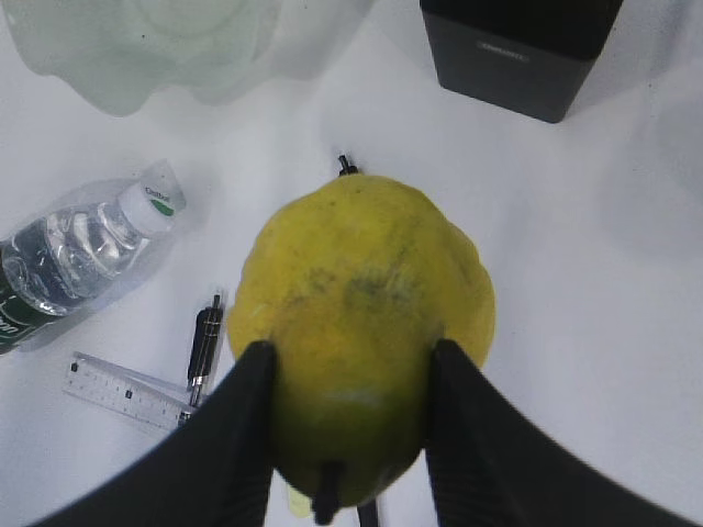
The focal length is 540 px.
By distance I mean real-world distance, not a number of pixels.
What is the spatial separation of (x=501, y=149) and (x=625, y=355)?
0.131 m

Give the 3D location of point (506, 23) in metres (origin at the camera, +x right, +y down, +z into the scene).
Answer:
(0.061, -0.088, 0.217)

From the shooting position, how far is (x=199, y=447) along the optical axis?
77 millimetres

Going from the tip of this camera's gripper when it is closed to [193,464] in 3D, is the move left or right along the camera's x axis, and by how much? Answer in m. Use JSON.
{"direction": "left", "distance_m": 0.020}

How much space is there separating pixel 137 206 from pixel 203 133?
0.235 feet

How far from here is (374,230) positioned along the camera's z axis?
0.121 m

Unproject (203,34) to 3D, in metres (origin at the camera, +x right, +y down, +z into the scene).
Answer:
(-0.100, -0.139, 0.364)

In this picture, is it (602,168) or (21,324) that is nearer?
(602,168)

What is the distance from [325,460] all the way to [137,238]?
279 mm

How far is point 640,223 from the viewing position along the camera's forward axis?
294 mm

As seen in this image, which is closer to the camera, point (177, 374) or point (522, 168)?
point (522, 168)

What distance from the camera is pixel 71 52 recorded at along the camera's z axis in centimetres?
34.3

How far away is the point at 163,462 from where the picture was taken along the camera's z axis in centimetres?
7.4

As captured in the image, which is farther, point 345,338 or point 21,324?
point 21,324

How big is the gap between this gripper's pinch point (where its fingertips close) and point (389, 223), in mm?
31

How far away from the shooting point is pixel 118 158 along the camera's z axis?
0.380 m

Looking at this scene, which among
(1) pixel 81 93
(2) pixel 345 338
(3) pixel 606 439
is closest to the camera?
(2) pixel 345 338

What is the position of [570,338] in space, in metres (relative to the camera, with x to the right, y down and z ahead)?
(0.120, 0.053, 0.300)

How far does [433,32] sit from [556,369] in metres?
0.191

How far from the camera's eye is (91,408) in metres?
0.377

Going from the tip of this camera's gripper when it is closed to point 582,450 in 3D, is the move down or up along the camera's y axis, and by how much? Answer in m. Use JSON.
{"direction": "down", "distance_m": 0.088}

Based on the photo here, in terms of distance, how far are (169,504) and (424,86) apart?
0.298m

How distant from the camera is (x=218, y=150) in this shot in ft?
1.183

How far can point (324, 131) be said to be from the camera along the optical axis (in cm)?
34.2

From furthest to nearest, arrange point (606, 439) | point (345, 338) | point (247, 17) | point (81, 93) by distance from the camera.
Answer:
1. point (247, 17)
2. point (81, 93)
3. point (606, 439)
4. point (345, 338)

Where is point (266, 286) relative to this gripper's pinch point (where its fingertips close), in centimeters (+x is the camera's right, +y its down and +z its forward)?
(-1.9, -1.5, 0.2)

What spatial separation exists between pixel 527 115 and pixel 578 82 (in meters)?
0.073
